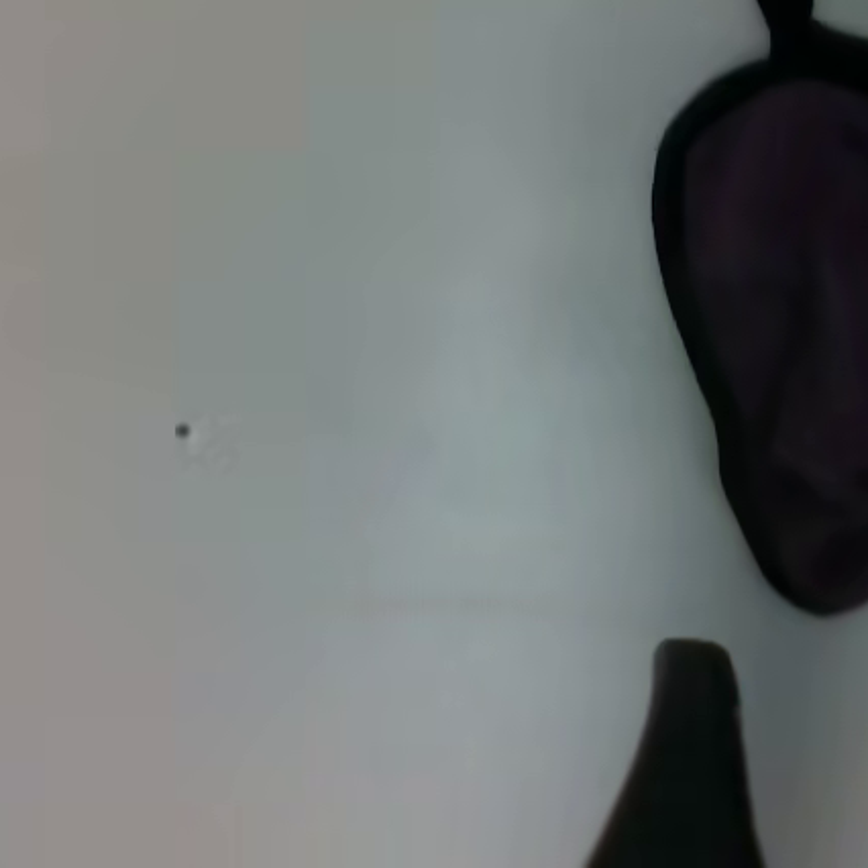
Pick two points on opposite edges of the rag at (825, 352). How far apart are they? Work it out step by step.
Actual size ≈ 17.5 cm
Edge pixels: (798, 606), (859, 37)
Size in the image = √((859 - 798)² + (606 - 37)²) = 572 px
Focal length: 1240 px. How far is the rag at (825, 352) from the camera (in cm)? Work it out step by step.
Distance from the camera = focal length · actual size / size in the image = 1240 · 17.5 / 572 = 37.9 cm
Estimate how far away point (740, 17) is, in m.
0.36
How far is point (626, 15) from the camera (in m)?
0.36
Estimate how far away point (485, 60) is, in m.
0.36
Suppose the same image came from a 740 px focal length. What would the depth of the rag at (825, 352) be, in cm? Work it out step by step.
Distance from the camera = focal length · actual size / size in the image = 740 · 17.5 / 572 = 22.6 cm
